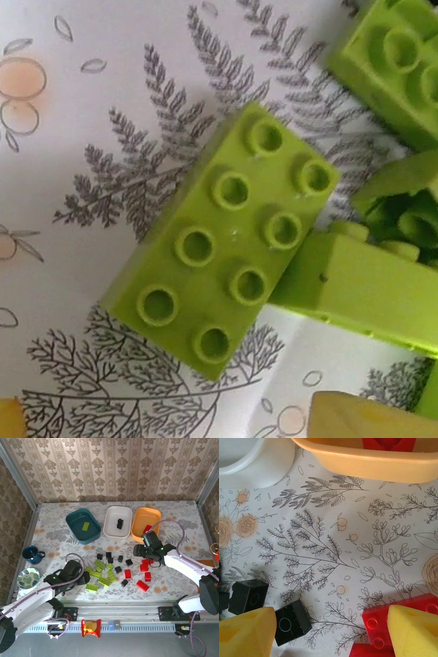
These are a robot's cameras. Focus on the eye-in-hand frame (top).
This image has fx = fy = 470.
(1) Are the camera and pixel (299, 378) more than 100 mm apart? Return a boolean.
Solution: True
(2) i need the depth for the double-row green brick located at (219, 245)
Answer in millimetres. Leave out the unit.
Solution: 114
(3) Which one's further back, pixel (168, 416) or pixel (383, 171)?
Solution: pixel (383, 171)
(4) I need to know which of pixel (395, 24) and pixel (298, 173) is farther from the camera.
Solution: pixel (395, 24)
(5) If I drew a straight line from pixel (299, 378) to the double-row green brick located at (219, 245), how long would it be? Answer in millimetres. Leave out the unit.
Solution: 54
